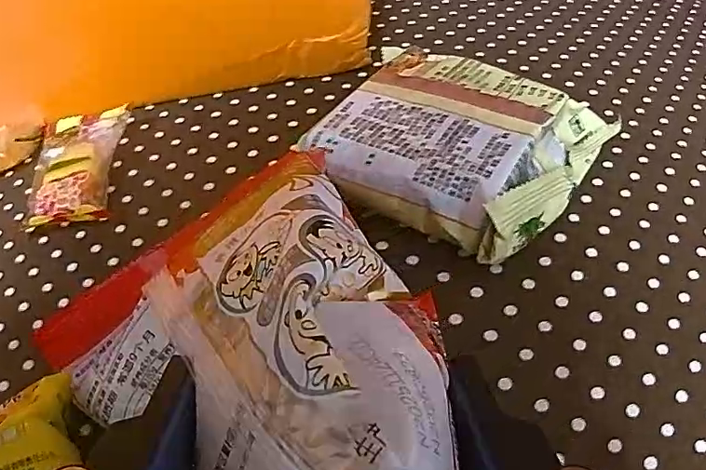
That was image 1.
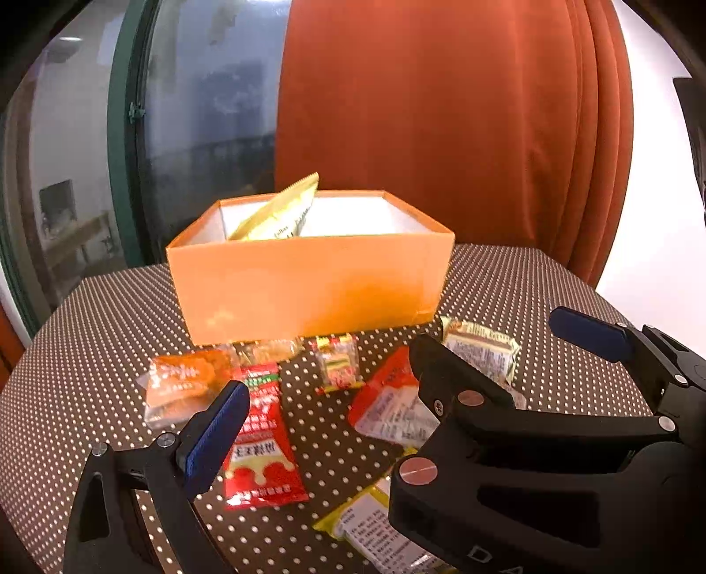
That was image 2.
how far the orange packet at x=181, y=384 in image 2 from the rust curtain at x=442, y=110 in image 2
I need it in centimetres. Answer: 54.5
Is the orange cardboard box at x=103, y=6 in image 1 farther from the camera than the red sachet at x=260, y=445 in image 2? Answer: yes
